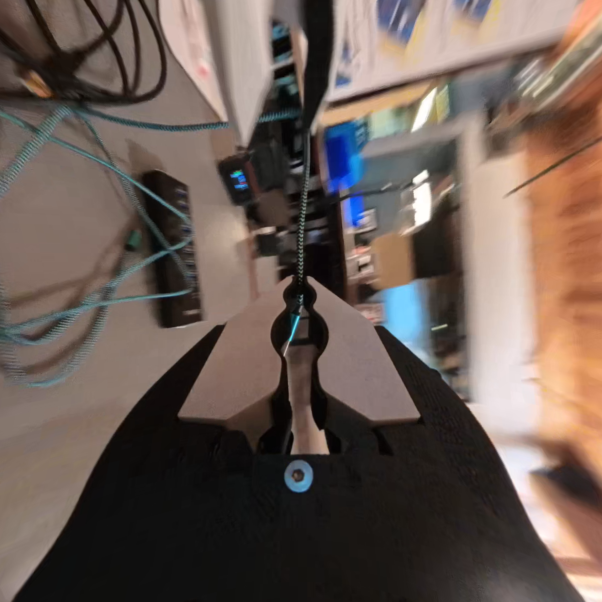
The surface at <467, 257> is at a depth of 3.501 meters.
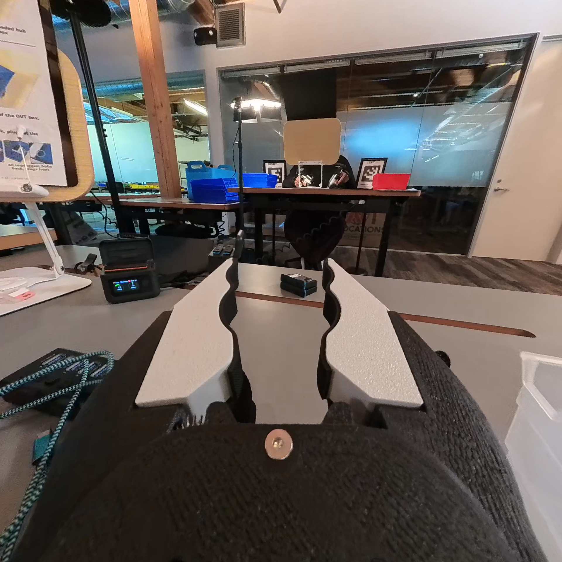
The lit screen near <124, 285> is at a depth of 0.363 meters.
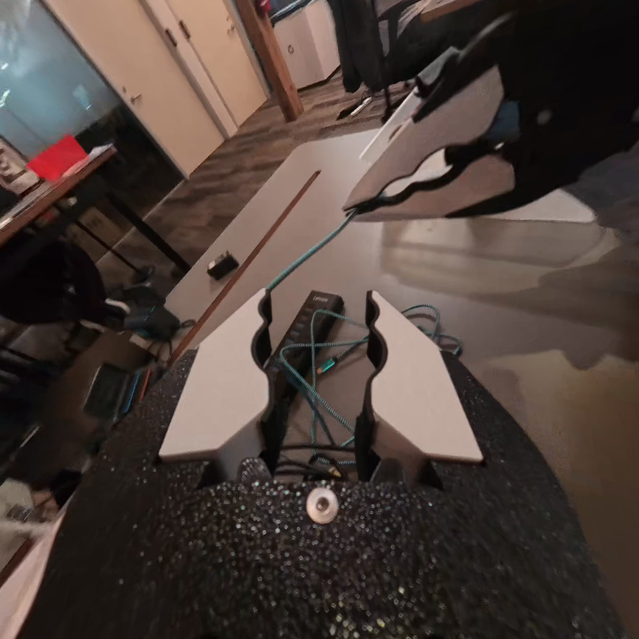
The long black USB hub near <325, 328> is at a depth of 0.350 meters.
